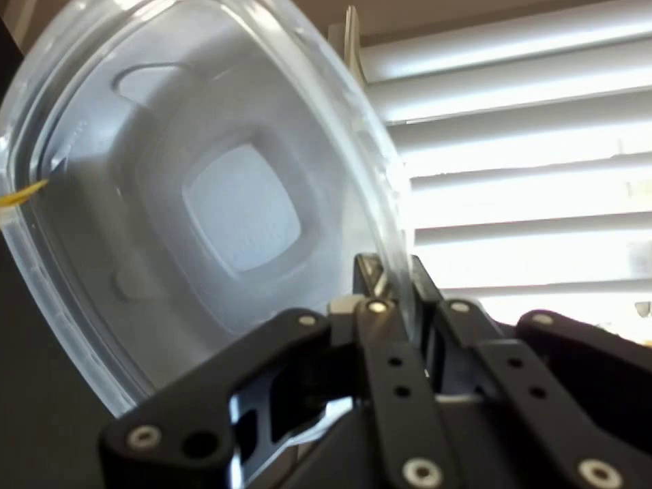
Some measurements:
Distance of the spot at (539, 317) from the lens? Spell it out.
five inches
Estimate the camera's range to the spot at (492, 453). Spell it out.
three inches
Checking: how far is the spot at (427, 334) from the spot at (539, 317)? Spell it out.
one inch
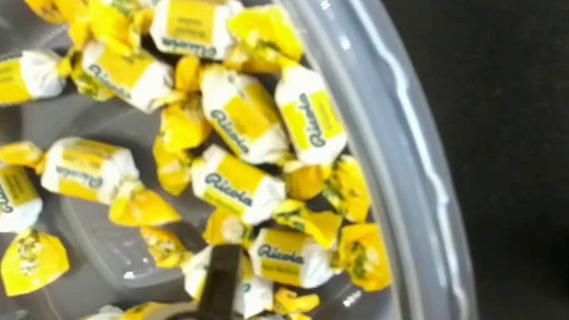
Distance of the spot at (508, 123) from the lens? Spell it out.
seven inches
Estimate the camera's range to the spot at (344, 198). Spell it out.
seven inches
Checking: how far is the spot at (211, 28) from the spot at (508, 123)? Spell it out.
three inches
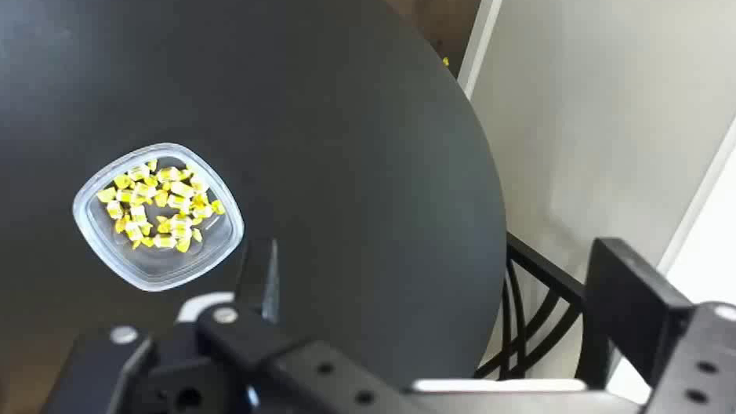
Distance of the spot at (149, 136) from the lens? Spell it out.
twenty-seven inches
Estimate the camera's range to the spot at (196, 40). Spell it out.
twenty-six inches
Checking: how far is the spot at (550, 204) from the spot at (228, 345)? Spell it out.
forty-one inches
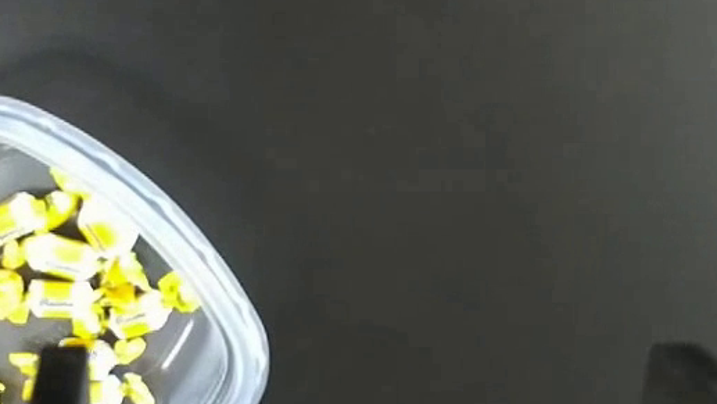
Distance of the spot at (226, 328) from the lens? Spell it out.
seventeen inches
Estimate the camera's range to the spot at (394, 203). Spell it out.
seventeen inches
Checking: how far is the spot at (477, 299) from the spot at (7, 46)? Spell it out.
nine inches
